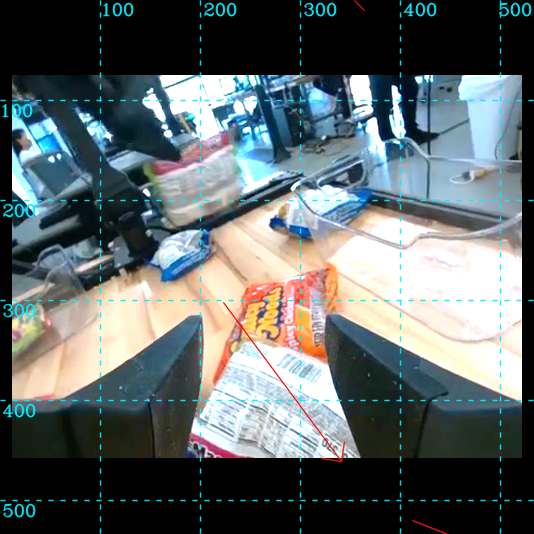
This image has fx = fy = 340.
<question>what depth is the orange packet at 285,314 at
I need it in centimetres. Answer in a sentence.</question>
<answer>That's 31.1cm.</answer>
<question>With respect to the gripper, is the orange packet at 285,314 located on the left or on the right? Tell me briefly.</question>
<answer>Right, as far as I can tell.</answer>
